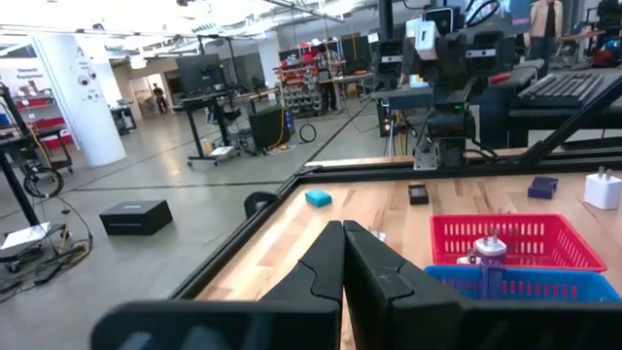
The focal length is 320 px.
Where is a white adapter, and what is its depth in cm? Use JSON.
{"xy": [604, 185], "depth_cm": 46.8}
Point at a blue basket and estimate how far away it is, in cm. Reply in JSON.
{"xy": [530, 285], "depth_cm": 30.3}
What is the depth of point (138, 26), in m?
4.73
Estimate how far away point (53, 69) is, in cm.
426.6
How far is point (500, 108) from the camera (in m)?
0.91
